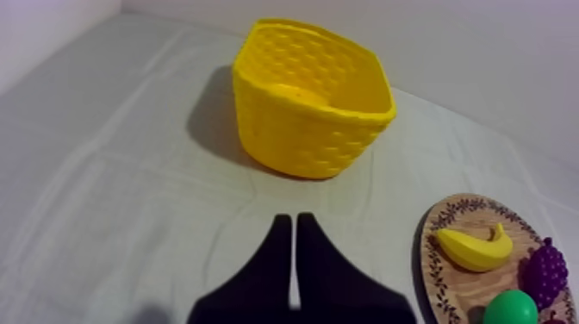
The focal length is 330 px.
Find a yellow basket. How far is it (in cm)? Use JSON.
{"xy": [301, 142], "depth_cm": 35.5}
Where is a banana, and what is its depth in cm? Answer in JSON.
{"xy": [472, 247], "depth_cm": 34.8}
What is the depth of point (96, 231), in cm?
27.7
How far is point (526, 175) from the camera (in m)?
0.623
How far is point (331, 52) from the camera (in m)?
0.502
